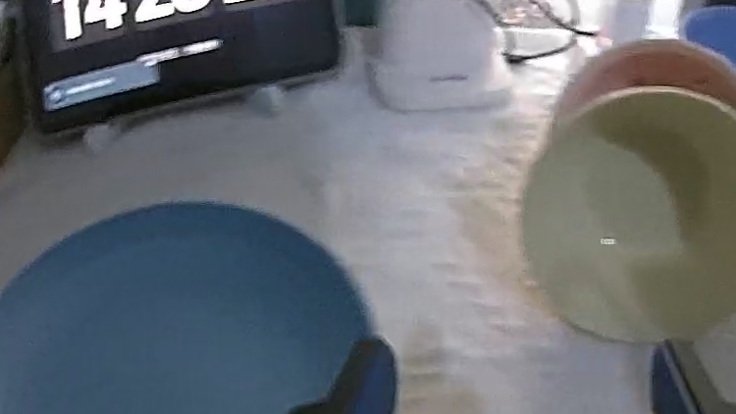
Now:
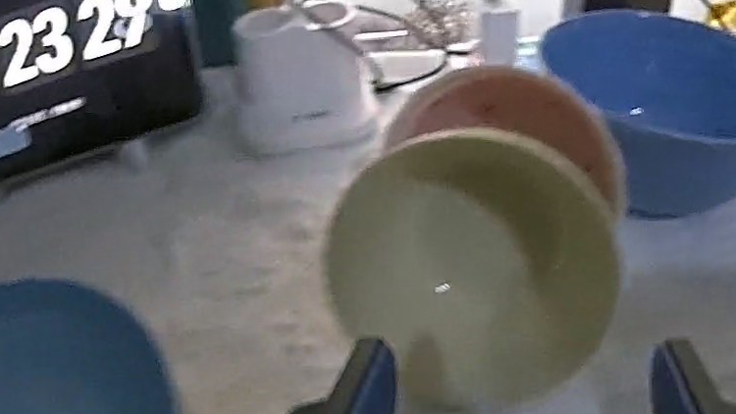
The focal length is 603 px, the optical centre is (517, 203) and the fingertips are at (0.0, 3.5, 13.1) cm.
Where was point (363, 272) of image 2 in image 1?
[545, 218]
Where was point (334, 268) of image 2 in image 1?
[526, 210]
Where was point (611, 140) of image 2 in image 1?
out of view
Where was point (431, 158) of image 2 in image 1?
[618, 115]
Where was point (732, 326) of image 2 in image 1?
out of view
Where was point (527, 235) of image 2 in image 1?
[681, 199]
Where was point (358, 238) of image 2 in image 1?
[549, 181]
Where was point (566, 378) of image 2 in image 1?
[709, 329]
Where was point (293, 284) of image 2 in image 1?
[450, 228]
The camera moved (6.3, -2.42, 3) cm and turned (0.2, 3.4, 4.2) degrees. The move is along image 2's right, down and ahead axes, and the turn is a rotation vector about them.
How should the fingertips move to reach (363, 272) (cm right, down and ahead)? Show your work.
Same point in image 1: (545, 218)
Lens distortion: small
Without the rotation = (545, 218) rotated by (-0.2, -3.4, -4.2) degrees = (510, 219)
Parallax in x = 510 - 363 = 147 px
Pixels from centre = 510 - 517 = -7 px
Depth = (focal length * move right - pixels from centre * move ahead) / parallax = (603 * 6.3 - (-7) * 3) / 147 = (3798.9 - (-21)) / 147 = 3819.9 / 147 = 26.0 cm
Right of the camera ~ -6.8 cm
Down from the camera ~ 3.1 cm
From the fingertips = (right, down, depth) - fingertips = (-6.8, 3.1, 26.0) - (0.0, 3.5, 13.1) = (-6.8, -0.4, 12.9) cm
If I closed now, would that point be between the fingertips? no
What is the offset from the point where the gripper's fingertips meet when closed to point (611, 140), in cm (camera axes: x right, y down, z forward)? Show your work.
Same point in image 1: out of view, so can't triangulate
Estimated depth ~ 26.7 cm
Right of the camera = (x - centre x) * depth / focal length = (611 - 517) * 26.7 / 603 = 4.2 cm
Down from the camera = (y - centre y) * depth / focal length = (140 - 203) * 26.7 / 603 = -2.8 cm
From the fingertips = (right, down, depth) - fingertips = (4.2, -2.8, 26.7) - (0.0, 3.5, 13.1) = (4.2, -6.3, 13.6) cm
If I closed now, would that point be between the fingertips? no
